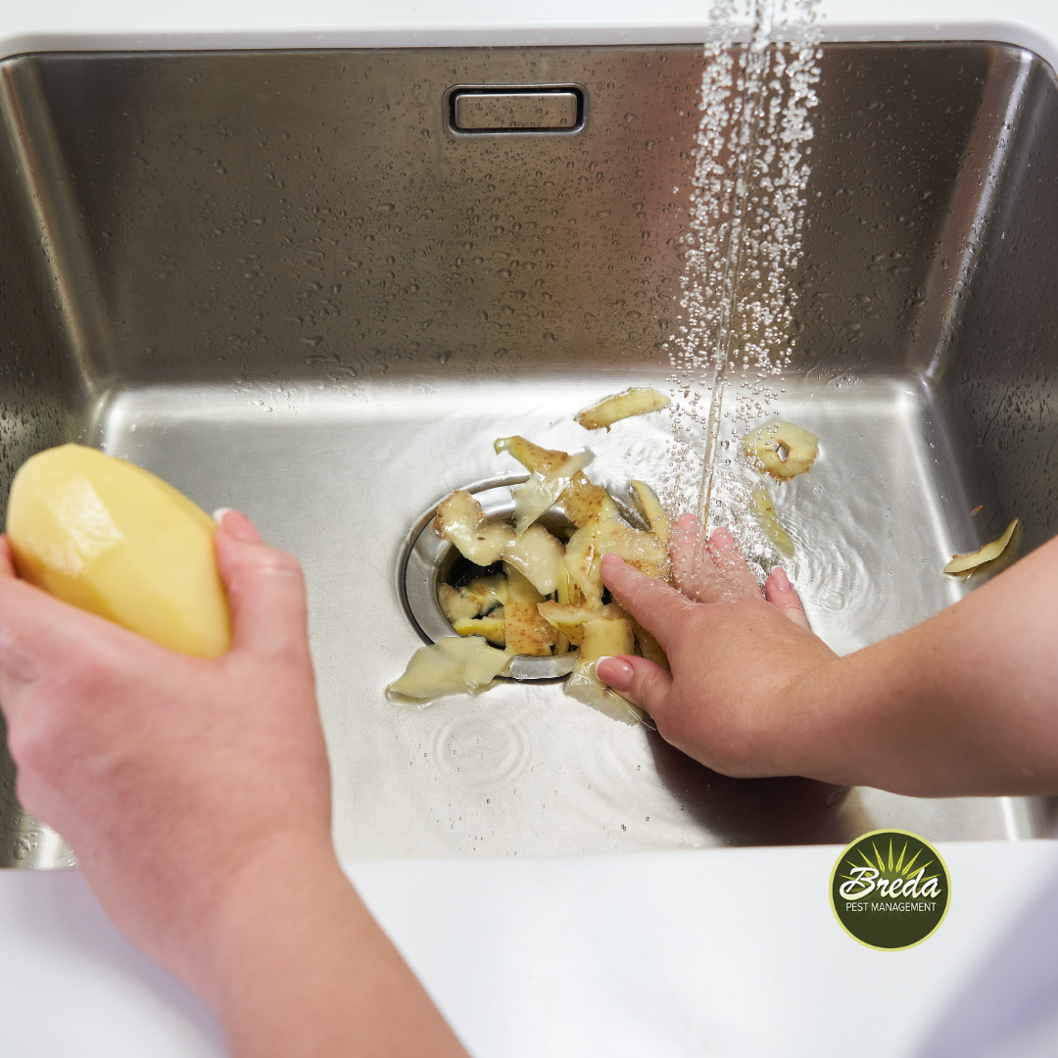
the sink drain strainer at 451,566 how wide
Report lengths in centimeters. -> 11.1
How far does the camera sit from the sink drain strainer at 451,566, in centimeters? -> 65.9
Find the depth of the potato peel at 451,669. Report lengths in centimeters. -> 61.2
